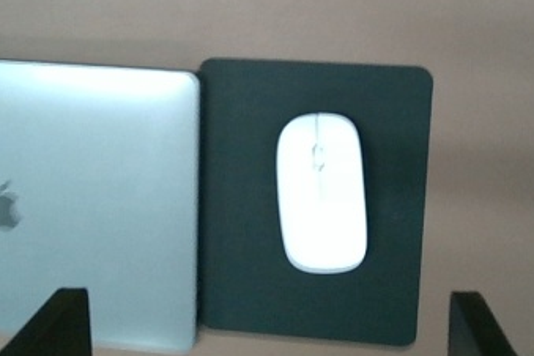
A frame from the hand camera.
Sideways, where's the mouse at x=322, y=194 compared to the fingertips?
right 2.0 cm
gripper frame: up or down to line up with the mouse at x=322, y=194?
down
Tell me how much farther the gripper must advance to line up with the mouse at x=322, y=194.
approximately 24.8 cm
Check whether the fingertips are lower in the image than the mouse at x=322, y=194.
yes
